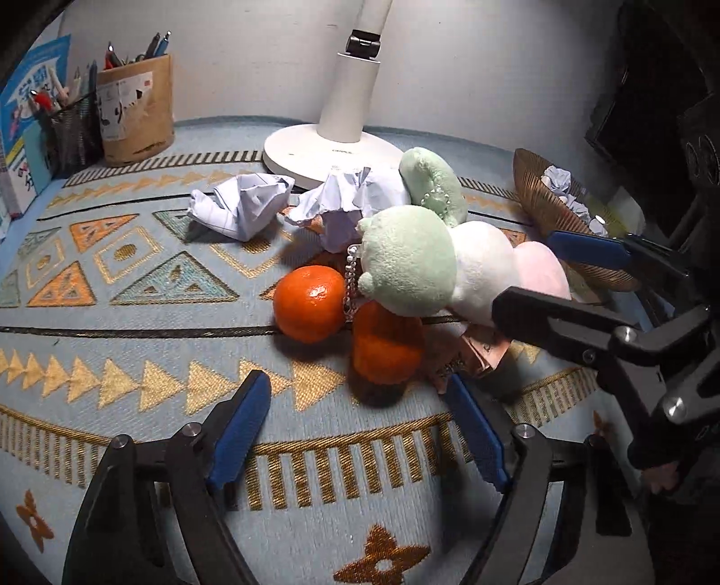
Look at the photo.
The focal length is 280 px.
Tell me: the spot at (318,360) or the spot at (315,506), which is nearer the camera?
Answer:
The spot at (315,506).
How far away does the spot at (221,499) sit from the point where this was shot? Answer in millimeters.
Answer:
85 millimetres.
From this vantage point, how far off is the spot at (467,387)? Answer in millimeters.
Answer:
96 millimetres.
